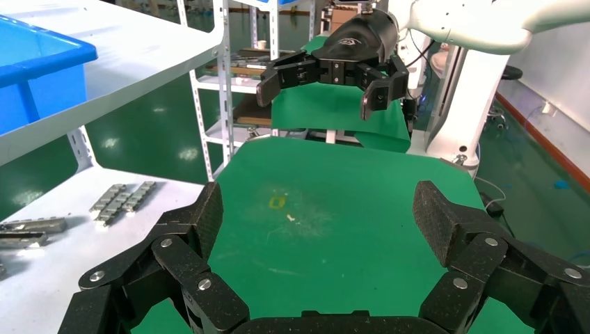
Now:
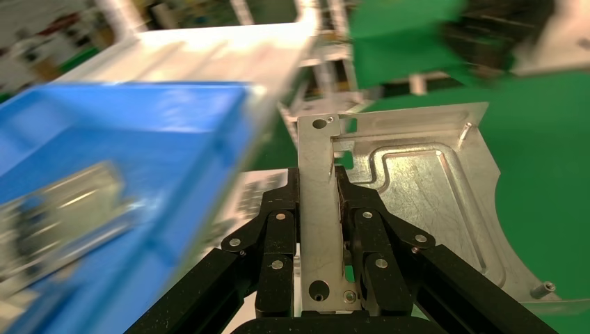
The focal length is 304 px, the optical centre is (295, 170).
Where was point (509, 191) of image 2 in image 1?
[352, 244]
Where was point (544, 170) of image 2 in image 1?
[385, 233]
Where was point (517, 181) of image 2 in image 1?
[361, 237]
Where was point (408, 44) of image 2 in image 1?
[327, 101]
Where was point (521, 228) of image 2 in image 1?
[348, 280]
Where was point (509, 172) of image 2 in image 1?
[358, 228]
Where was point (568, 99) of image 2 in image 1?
[422, 180]
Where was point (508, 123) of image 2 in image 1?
[373, 186]
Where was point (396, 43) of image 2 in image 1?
[318, 97]
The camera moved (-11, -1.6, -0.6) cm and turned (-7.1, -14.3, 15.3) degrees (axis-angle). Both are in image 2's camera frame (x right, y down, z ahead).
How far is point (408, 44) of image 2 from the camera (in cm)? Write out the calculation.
Match in image 1: (327, 101)
Lens distortion: small
Corrected for the turn = (327, 101) rotated by (7.1, 14.3, -15.3) degrees = (382, 38)
Parallax in x = 382 - 408 = -26 px
Pixels from centre = 382 - 295 = 87 px
Depth = (focal length × move right - pixels from centre × move ahead) / parallax = (304 × (-11) - 87 × (-0.6)) / (-26) = (-3344 - (-52.2)) / (-26) = -3291.8 / (-26) = 126.6 cm
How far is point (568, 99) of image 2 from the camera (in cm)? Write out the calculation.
Match in image 1: (422, 180)
Lens distortion: small
Corrected for the turn = (422, 180) rotated by (7.1, 14.3, -15.3) degrees = (517, 90)
Parallax in x = 517 - 568 = -51 px
Pixels from centre = 517 - 295 = 222 px
Depth = (focal length × move right - pixels from centre × move ahead) / parallax = (304 × (-11) - 222 × (-0.6)) / (-51) = (-3344 - (-133.2)) / (-51) = -3210.8 / (-51) = 63.0 cm
